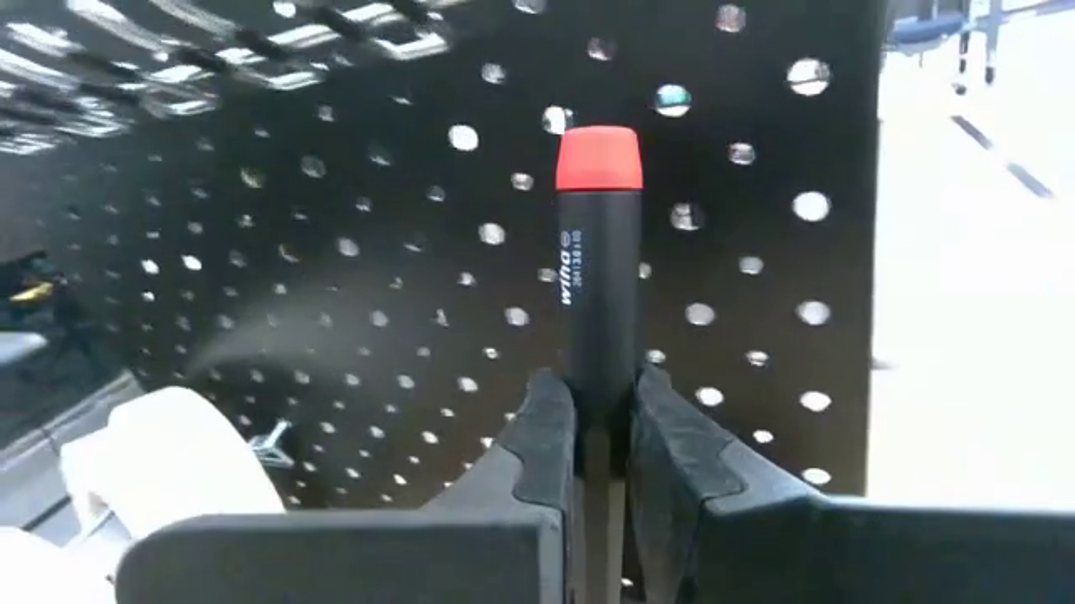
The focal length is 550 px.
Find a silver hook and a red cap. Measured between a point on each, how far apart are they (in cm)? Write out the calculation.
Silver hook: pixel (277, 460), depth ≈ 23.6 cm
Red cap: pixel (598, 166), depth ≈ 9.4 cm
Offset in the image plane ≈ 15.7 cm
Depth offset = 23.6 − 9.4 = 14.2 cm
Straight-line distance = √(offset in the image plane² + depth offset²) = √(15.7² + 14.2²) = 21.2 cm
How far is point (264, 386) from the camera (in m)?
0.22
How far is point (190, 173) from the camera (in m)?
0.17
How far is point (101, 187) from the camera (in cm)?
19.2
